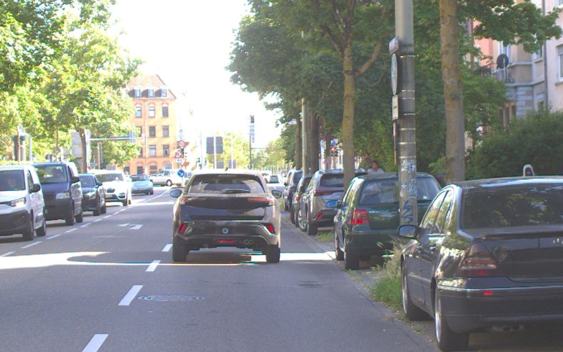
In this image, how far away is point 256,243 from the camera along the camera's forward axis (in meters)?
25.8

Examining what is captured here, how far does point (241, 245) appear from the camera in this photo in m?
26.1

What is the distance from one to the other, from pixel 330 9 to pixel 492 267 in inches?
920

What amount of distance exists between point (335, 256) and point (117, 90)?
52352 mm

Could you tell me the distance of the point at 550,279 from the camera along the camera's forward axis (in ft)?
40.6

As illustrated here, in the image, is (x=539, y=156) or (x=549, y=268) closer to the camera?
(x=549, y=268)

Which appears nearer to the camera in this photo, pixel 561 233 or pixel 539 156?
pixel 561 233

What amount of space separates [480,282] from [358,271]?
11.3m

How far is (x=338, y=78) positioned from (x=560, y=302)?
106 feet

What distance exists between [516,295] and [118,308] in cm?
611

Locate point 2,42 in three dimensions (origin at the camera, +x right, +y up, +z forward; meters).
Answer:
(-7.36, 3.50, 42.33)

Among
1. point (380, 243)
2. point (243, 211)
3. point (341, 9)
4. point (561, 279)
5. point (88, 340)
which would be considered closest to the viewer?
point (561, 279)

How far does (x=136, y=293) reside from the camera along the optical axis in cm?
1917

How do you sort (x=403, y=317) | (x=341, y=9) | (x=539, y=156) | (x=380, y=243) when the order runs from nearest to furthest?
(x=403, y=317) < (x=380, y=243) < (x=341, y=9) < (x=539, y=156)

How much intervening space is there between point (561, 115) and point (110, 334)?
4148 centimetres

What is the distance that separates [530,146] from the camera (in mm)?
54844

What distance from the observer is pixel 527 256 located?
12.4 meters

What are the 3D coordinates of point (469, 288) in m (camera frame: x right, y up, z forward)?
(1.47, -0.88, 12.66)

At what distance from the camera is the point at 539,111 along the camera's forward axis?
67518 mm

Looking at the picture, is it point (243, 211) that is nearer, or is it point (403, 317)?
point (403, 317)

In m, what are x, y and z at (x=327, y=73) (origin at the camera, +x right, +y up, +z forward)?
(1.27, 2.79, 44.05)

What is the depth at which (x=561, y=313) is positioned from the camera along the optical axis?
40.4ft

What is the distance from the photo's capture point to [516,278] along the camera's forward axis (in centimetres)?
1237
